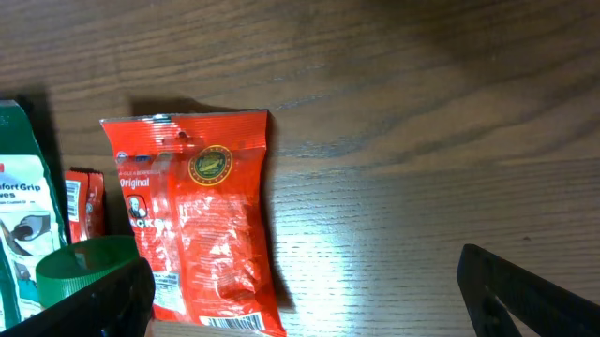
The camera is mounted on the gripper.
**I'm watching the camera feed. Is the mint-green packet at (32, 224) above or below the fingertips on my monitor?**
above

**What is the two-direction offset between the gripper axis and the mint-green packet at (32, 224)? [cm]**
left: 22.1, down: 7.6

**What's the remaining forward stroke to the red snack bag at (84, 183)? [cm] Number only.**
14.0

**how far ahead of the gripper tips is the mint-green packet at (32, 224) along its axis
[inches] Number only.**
5.3

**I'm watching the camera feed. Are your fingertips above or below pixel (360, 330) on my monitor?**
above

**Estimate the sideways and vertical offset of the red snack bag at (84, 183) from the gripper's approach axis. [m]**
left: 0.170, down: 0.040

